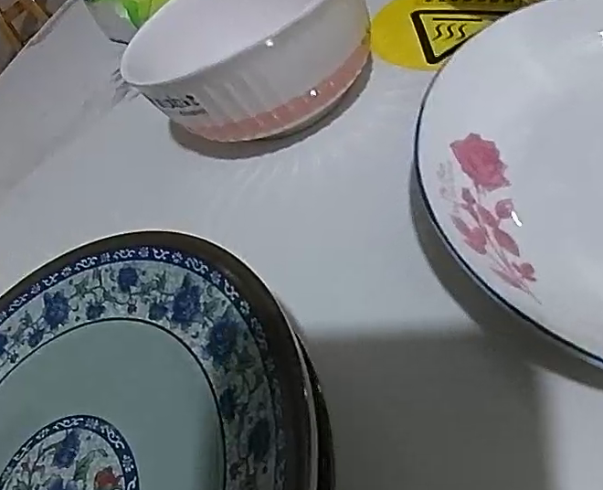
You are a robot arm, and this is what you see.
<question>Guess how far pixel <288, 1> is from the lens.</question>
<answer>Looks like 0.276 m.</answer>
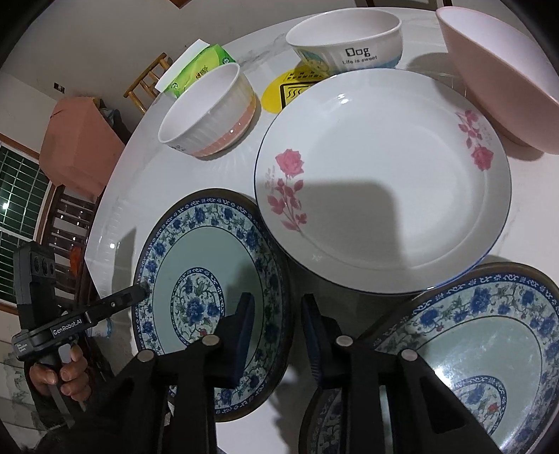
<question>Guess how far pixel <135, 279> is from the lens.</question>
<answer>Looks like 0.203 m.</answer>
